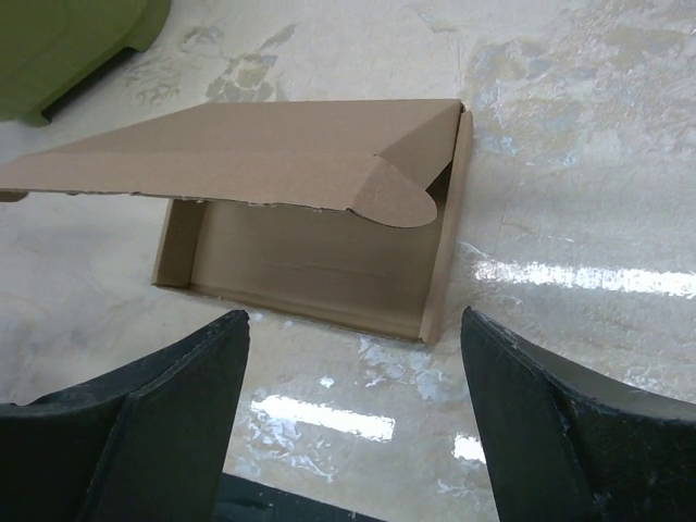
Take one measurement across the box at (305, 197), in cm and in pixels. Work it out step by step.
Real span ~ 21.3 cm
Edges: (42, 152), (457, 223)
Span in the image = sqrt((457 - 42)**2 + (223 - 152)**2) = 421 px
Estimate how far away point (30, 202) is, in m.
0.424
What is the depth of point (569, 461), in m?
0.073
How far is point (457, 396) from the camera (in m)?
0.241
